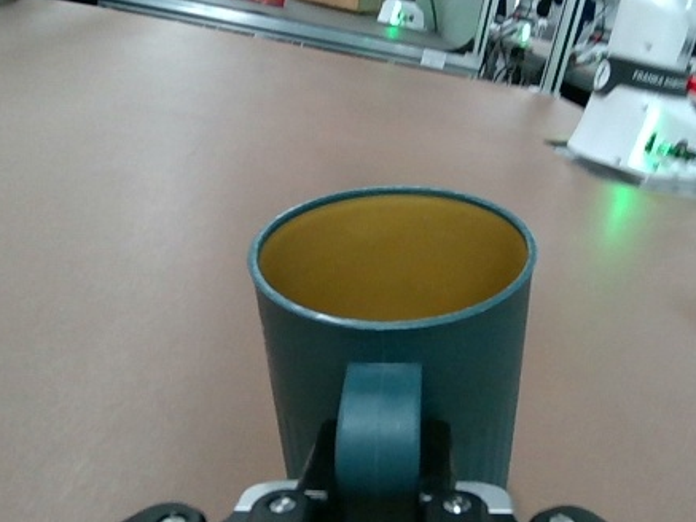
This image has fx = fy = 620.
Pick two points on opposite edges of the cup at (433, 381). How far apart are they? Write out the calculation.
Real size: about 6.4 cm
Edges: (276, 409), (519, 366)
Size in pixels = sqrt((519 - 276)^2 + (409 - 366)^2) = 247 px
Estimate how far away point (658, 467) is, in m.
0.289
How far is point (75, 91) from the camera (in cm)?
67.5
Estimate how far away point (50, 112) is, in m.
0.592
